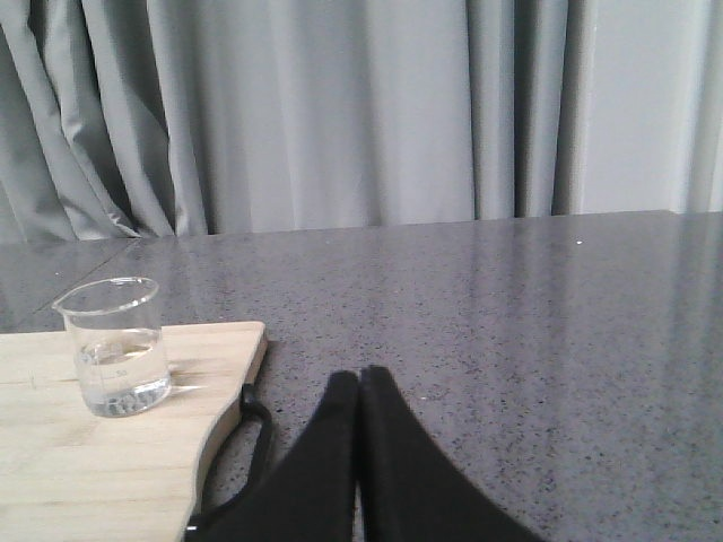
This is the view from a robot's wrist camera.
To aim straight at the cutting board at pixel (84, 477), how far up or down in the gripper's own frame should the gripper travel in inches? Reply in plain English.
Approximately 4.1 in down.
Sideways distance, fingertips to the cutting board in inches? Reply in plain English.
Roughly 4.8 in left.
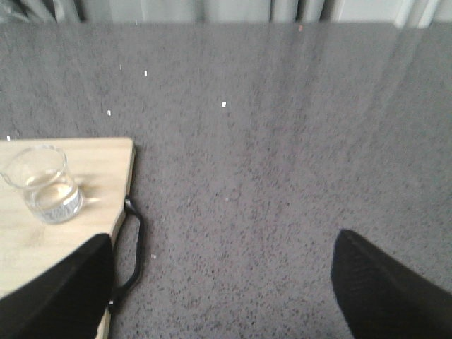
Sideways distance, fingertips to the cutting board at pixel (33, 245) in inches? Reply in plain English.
Roughly 6.7 in left.
